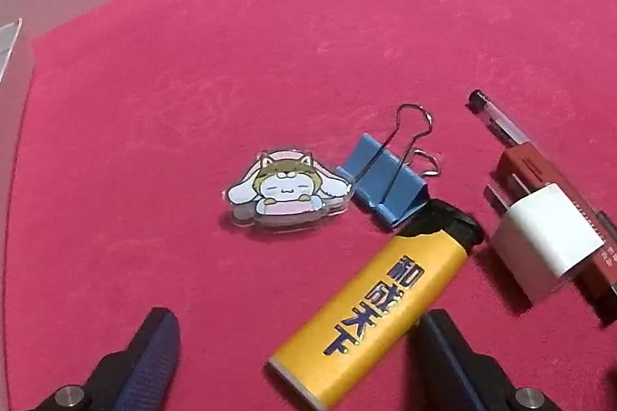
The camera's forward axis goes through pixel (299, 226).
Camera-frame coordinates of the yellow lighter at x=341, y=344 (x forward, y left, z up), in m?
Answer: [0.107, -0.012, -0.034]
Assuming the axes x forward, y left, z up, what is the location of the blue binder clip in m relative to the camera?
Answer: [0.141, -0.032, 0.011]
